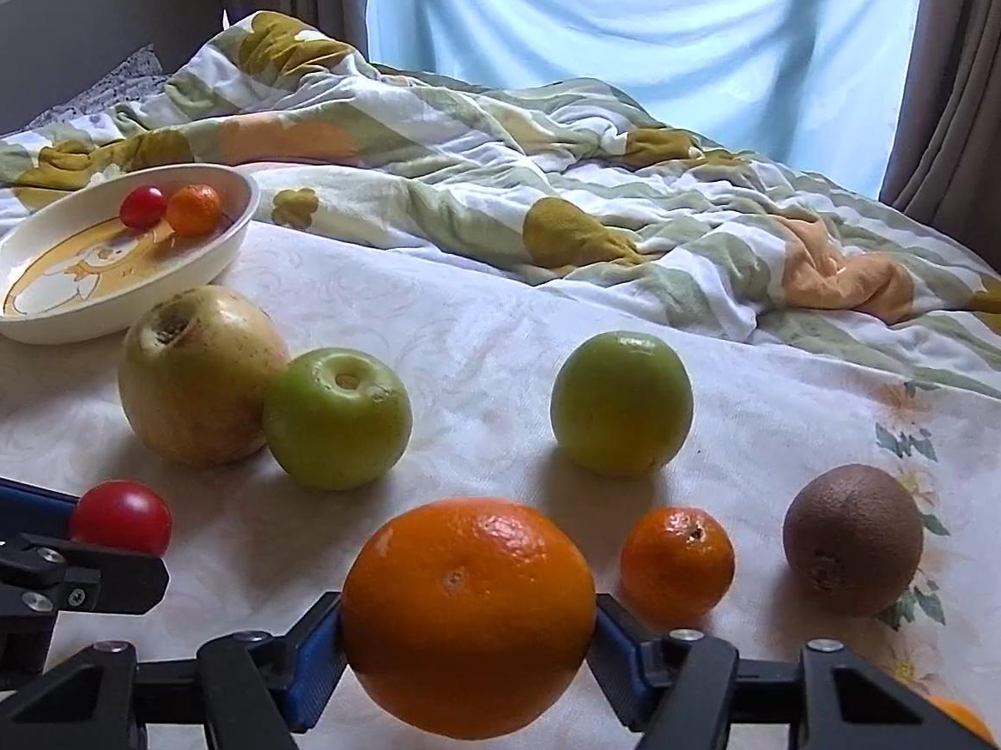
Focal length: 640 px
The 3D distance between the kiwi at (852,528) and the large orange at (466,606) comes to 5.5 in.
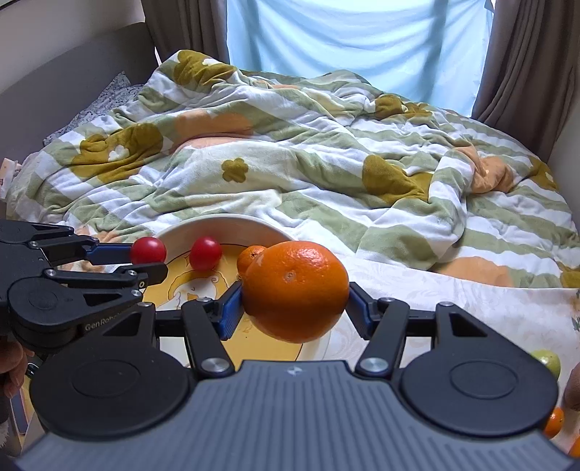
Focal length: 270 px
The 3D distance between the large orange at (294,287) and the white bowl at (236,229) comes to 6.1 in.
